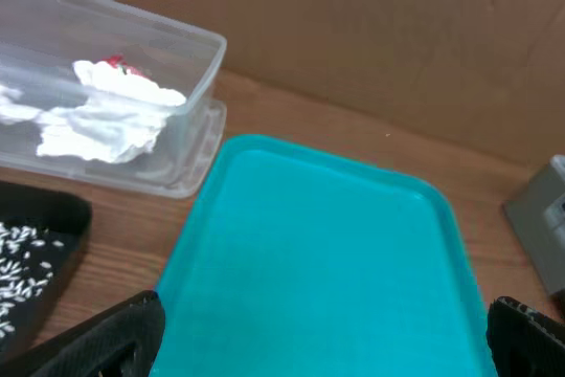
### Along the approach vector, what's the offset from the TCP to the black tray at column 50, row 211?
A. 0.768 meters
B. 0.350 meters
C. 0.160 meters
C

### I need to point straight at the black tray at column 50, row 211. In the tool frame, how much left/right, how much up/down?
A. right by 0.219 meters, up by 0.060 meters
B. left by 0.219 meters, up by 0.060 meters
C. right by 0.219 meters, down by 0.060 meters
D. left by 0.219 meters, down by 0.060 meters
D

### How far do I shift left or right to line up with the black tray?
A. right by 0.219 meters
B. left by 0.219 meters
B

